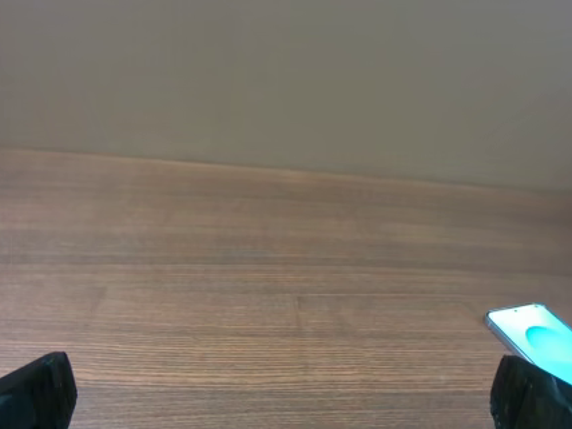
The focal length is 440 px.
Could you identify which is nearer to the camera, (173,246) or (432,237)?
(173,246)

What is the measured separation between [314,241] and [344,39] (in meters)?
0.268

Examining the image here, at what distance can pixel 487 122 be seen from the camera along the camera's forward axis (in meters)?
0.629

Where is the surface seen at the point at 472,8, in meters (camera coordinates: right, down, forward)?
(0.237, -0.261, 0.548)

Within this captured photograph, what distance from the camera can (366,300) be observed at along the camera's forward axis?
1.303 ft

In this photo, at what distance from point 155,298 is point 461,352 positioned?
10.19 inches

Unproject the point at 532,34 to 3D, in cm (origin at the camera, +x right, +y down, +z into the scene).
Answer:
(32.6, -23.9, 57.0)

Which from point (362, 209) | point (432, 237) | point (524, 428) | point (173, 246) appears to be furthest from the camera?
point (362, 209)

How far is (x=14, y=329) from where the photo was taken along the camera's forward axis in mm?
317

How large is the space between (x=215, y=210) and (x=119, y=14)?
26.2cm

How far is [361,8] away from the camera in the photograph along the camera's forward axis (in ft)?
1.767

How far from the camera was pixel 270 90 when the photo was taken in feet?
1.904

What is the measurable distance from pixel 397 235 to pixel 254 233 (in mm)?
168

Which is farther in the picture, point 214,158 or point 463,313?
point 214,158

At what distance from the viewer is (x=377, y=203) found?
0.575m

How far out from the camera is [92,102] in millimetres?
569

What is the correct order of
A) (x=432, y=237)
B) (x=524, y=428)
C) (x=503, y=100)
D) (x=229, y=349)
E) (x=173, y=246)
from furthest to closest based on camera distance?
(x=503, y=100) > (x=432, y=237) > (x=173, y=246) > (x=229, y=349) > (x=524, y=428)

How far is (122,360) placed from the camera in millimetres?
306

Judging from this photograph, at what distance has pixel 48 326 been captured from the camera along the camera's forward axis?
324mm

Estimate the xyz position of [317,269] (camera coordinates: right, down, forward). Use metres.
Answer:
(0.031, 0.055, 0.430)

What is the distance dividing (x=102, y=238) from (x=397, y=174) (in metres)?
0.429

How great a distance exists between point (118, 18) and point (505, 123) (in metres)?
0.545
